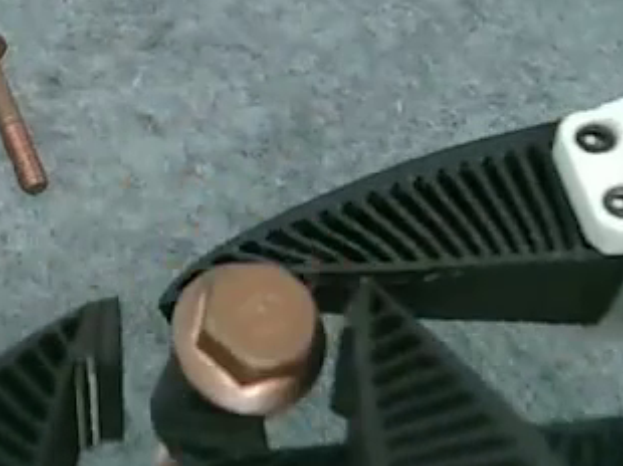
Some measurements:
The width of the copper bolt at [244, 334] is 2 centimetres.
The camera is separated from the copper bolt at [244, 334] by 12 centimetres.
